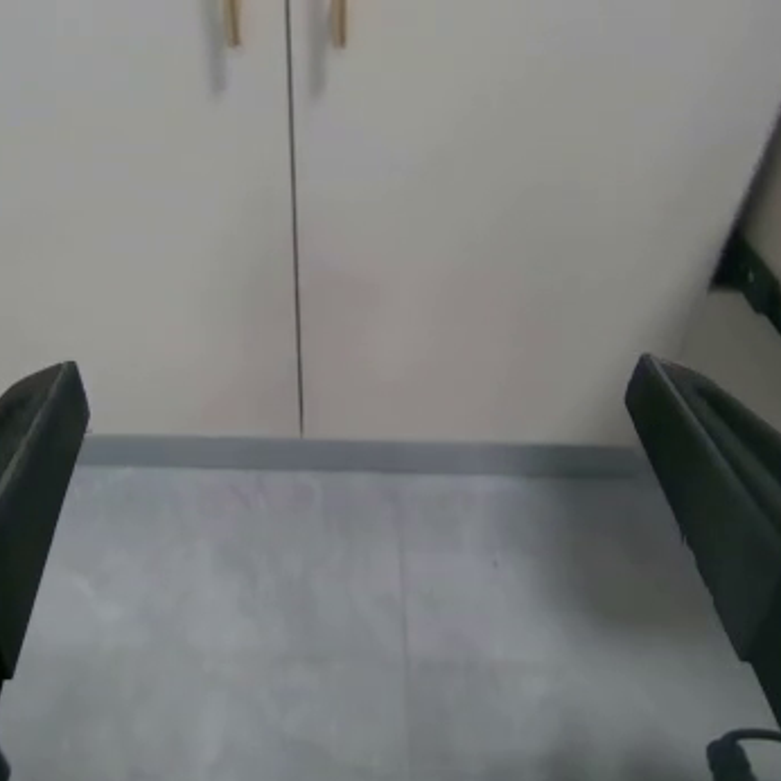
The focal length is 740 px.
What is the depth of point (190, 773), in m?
0.73
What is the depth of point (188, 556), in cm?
92.4
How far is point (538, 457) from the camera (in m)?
1.00
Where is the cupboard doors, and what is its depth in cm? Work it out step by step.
Pixel: (493, 204)
Endpoints: (296, 221), (730, 221)
Apparent span = 730 - 296 = 434 px
Physical span ≈ 41.2 cm
Distance from the camera = focal length · physical span / apparent span = 740 · 41.2 / 434 = 70.2 cm
